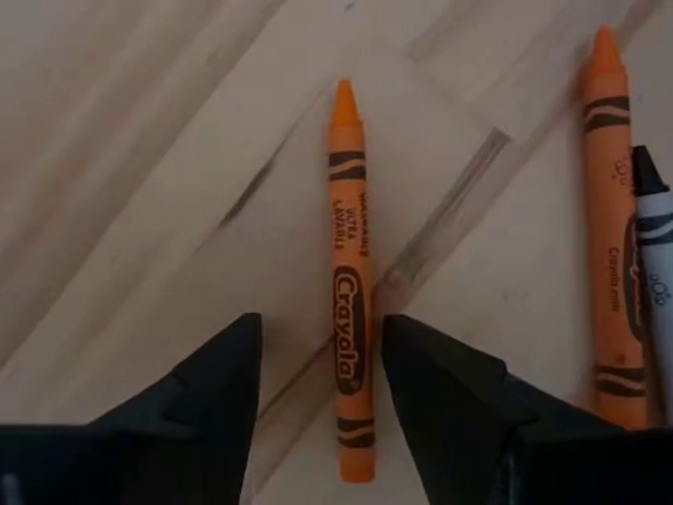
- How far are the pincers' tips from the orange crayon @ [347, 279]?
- around 18mm
